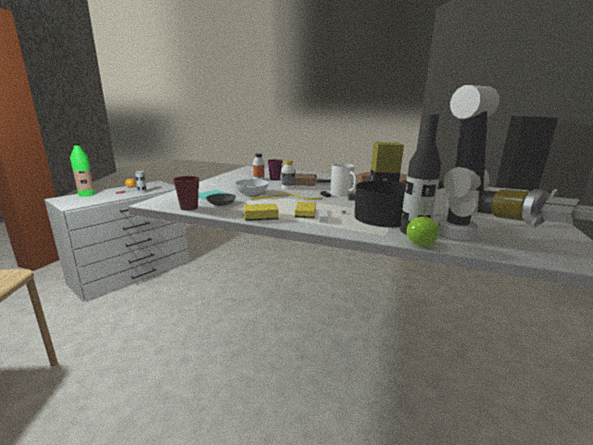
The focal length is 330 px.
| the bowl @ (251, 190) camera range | 114.9 cm. |
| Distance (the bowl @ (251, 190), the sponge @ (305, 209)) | 27.6 cm. |
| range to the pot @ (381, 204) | 88.4 cm. |
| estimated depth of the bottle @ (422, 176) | 79.3 cm. |
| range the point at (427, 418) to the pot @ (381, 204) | 90.3 cm. |
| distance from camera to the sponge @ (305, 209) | 95.8 cm. |
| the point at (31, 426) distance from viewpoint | 116.8 cm. |
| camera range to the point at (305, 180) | 133.4 cm. |
